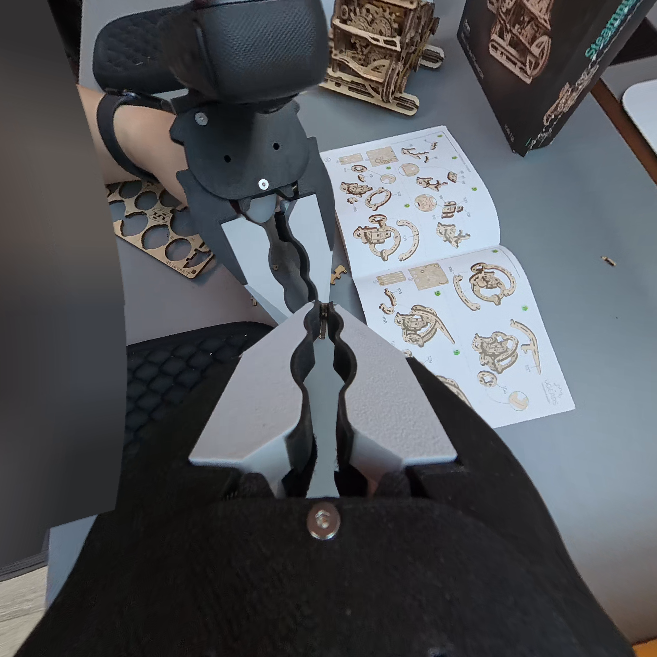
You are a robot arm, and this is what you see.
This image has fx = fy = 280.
Operator: Which of the point at 614,64 and the point at 83,621 is the camera farther from?
Robot: point at 614,64
Operator: Tell me the distance between the camera and the point at 558,633. I need it in millimeters. Just the number.
Robot: 38
Operator: I want to know how far the point at 558,633 is from the point at 601,394. I need it in millimeters. Just the number.
Robot: 255
Operator: How far is the point at 513,136 located from the point at 614,64? I need it in millimeters. Just the number.
Robot: 170
Operator: What is the distance between the camera and the point at 225,273? I need it in millimeters. Just the number.
Robot: 264
Operator: What depth does the camera see the point at 601,394 at? I need it in millimeters. Just the number.
Robot: 216
Operator: what is distance of the point at 655,573 to the camera
I need it in millimeters. Just the number.
Robot: 183
